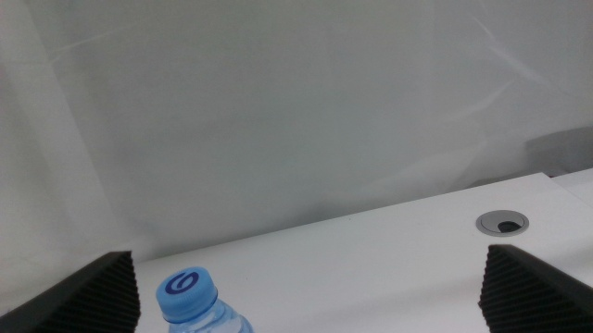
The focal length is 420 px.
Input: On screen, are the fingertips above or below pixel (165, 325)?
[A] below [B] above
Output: B
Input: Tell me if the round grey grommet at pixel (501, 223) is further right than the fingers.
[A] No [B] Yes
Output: B
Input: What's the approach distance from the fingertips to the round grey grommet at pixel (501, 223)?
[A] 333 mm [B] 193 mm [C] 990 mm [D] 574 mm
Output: A
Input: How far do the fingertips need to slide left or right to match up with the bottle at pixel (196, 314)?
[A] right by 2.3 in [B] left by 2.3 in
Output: B
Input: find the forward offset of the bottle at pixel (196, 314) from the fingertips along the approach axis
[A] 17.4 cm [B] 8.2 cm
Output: B
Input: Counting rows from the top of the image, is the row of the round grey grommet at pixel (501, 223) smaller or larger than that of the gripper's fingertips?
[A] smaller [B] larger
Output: A
